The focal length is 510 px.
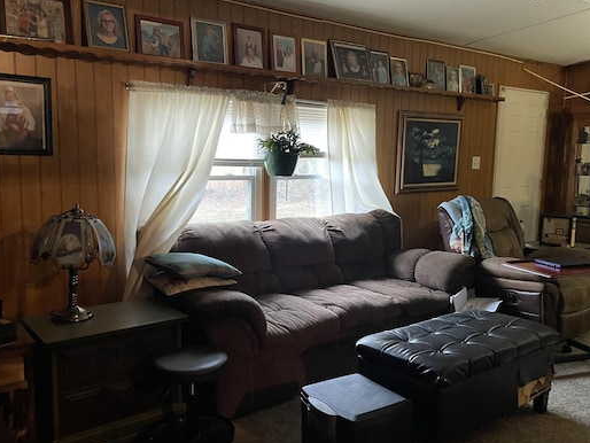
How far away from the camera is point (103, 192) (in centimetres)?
311

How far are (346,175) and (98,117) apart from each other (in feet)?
6.42

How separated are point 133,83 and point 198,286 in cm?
130

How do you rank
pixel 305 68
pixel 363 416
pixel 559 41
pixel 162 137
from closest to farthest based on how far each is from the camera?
pixel 363 416, pixel 162 137, pixel 305 68, pixel 559 41

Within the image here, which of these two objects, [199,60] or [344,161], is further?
[344,161]

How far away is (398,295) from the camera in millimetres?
3451

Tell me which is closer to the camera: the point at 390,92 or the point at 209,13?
the point at 209,13

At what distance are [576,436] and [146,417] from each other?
85.5 inches

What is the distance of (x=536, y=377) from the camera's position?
107 inches

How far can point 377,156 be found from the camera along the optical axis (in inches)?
173

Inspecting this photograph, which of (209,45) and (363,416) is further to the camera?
(209,45)

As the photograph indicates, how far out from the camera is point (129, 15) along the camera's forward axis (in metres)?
3.11

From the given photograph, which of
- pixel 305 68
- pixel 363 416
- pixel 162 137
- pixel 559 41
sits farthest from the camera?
pixel 559 41

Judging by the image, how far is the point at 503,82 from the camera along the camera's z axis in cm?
523

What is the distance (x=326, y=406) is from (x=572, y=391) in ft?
5.91

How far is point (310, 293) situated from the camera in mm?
3484

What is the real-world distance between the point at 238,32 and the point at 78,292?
1979 mm

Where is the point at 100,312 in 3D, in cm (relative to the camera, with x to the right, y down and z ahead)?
(-100, 47, 266)

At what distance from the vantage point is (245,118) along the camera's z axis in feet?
11.6

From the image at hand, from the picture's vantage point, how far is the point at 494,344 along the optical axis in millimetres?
2555

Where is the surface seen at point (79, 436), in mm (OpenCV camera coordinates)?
(-981, 981, 2361)

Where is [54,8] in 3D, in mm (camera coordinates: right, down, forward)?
(-1329, -1177, 2852)

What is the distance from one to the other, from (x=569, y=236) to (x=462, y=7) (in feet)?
7.91
